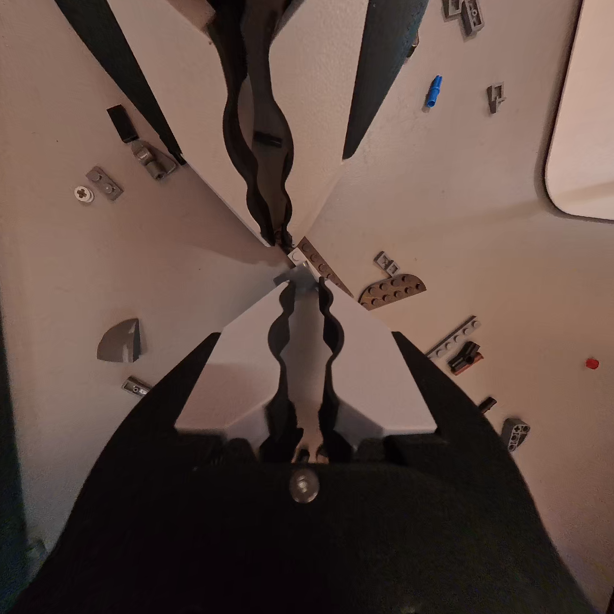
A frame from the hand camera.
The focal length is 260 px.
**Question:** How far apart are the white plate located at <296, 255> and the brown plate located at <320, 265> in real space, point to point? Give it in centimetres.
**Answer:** The distance is about 1.7 centimetres.

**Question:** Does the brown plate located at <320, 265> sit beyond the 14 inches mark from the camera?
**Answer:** nope

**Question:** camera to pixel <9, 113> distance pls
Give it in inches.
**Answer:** 5.2 inches, roughly.

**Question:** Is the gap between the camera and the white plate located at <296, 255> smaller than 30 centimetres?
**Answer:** yep

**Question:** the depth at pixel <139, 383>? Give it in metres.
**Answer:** I'd say 0.162 metres.

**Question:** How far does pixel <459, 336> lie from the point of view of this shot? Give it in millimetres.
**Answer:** I'd estimate 180 millimetres.

